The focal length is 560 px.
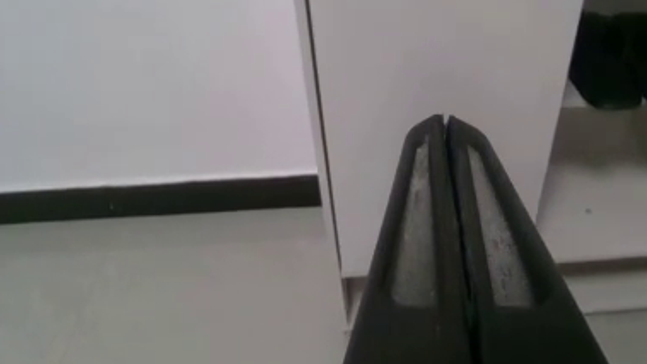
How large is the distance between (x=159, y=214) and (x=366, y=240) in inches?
19.41

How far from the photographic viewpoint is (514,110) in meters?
0.562

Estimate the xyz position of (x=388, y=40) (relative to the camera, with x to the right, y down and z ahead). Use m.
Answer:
(0.060, -0.129, 0.504)

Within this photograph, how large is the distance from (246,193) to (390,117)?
0.495 meters

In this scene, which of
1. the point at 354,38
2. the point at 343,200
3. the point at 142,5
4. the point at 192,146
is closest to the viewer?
the point at 354,38

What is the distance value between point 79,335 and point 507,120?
719mm

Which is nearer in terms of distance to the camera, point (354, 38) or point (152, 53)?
point (354, 38)

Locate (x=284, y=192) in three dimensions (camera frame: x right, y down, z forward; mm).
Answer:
(-65, 17, 1007)

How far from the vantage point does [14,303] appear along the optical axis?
38.13 inches

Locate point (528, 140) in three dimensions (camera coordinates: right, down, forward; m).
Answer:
(0.225, -0.045, 0.592)

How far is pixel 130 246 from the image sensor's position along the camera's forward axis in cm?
101.4

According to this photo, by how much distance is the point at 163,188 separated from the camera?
1011 mm

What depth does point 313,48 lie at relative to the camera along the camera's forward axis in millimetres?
506

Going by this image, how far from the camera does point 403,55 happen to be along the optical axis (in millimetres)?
516

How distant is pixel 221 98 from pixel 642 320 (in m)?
0.742

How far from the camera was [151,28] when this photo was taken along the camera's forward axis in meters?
0.823

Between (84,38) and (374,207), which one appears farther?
(84,38)

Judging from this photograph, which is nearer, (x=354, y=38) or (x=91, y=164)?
(x=354, y=38)

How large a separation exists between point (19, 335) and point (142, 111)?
38.5 centimetres

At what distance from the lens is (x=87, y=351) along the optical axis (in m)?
0.893

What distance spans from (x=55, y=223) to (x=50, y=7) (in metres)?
0.415

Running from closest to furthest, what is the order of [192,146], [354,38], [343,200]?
[354,38], [343,200], [192,146]

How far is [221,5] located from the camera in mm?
794
